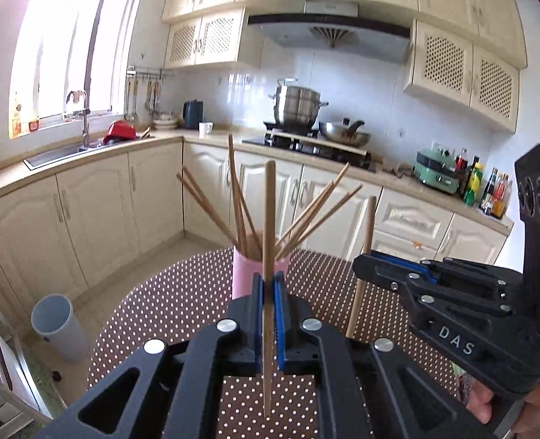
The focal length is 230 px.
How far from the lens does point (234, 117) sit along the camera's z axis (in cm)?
179.8

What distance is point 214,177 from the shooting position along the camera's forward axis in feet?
4.549

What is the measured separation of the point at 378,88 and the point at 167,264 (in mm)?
1820

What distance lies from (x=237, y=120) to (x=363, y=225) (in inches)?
52.35

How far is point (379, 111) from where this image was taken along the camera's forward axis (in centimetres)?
131.9

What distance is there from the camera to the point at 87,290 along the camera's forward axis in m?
0.951

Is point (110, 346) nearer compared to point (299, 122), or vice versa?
point (110, 346)

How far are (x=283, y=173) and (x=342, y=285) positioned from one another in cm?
84.3

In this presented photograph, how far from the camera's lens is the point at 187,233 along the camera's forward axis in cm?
167.3

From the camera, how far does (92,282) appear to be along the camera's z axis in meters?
0.983

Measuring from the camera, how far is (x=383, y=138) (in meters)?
1.378

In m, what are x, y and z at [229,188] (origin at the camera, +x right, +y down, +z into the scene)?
(-0.240, -0.187, 1.366)

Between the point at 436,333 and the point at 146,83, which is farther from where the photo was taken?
the point at 146,83

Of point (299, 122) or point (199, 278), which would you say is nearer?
point (199, 278)

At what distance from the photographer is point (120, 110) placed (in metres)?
1.366

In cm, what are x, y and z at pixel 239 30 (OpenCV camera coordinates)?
(-19.8, -127.6, 117.3)

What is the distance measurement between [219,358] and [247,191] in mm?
1281

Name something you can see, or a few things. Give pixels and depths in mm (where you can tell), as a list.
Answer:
- brown dotted table (173,308): 325 mm
- pink cup (243,276): 312 mm
- grey bin (60,327)
